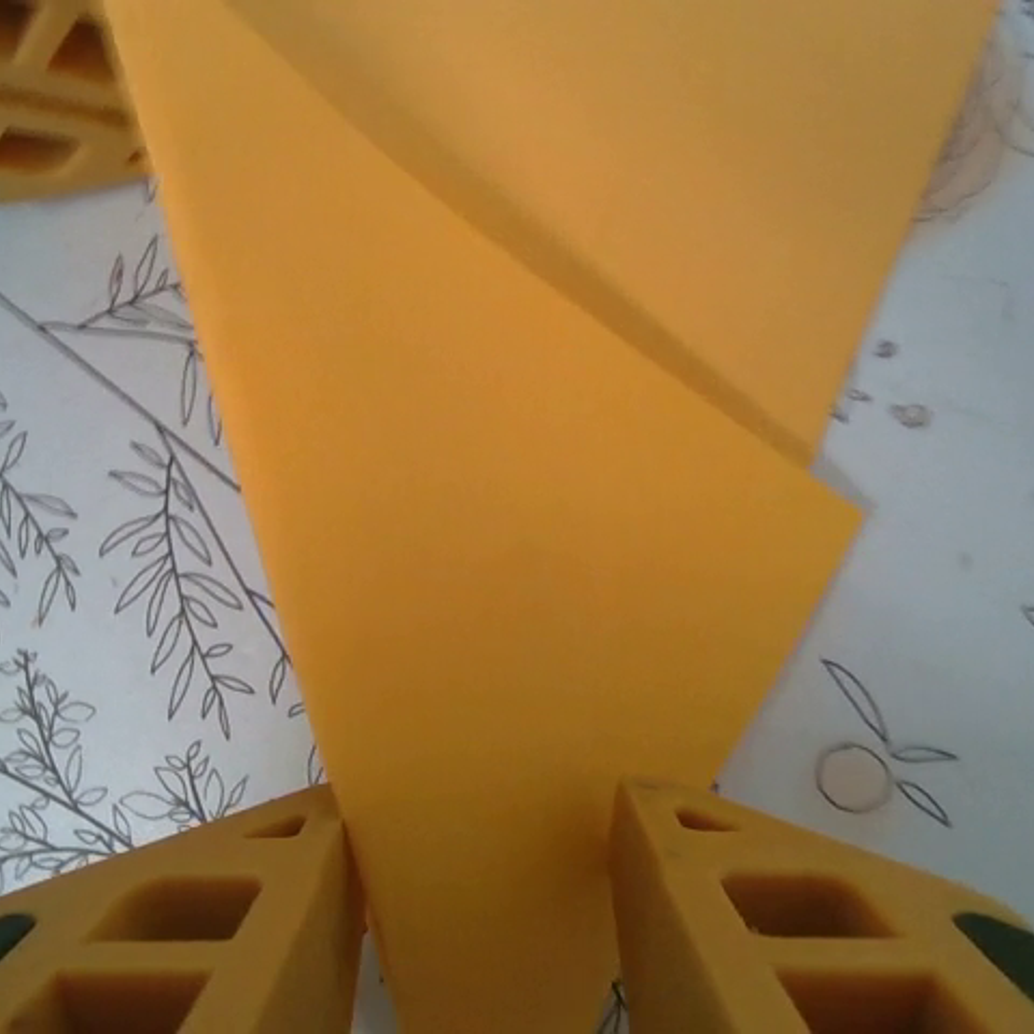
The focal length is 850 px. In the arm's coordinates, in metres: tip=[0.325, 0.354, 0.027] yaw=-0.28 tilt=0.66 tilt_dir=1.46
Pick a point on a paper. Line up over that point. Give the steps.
Paper: at (548, 571)
Where the gripper would land: (489, 824)
Offset right in the image ≈ 0.008 m
Offset up in the image ≈ 0.027 m
Image right, in the arm's axes = (cos(yaw), sin(yaw)) = (cos(-0.28), sin(-0.28)) = (0.961, -0.276)
Image up, in the arm's axes = (-sin(yaw), cos(yaw)) = (0.276, 0.961)
Move = offset right · image right + offset up · image up = 0.008 · (0.961, -0.276) + 0.027 · (0.276, 0.961) = (0.015, 0.024) m
New position = tip + move = (0.325, 0.354) + (0.015, 0.024) = (0.340, 0.378) m
Length of the move = √(0.015² + 0.024²) = 0.028 m
Already lined up (within 0.02 m)? 0.028 ≥ 0.02, so no
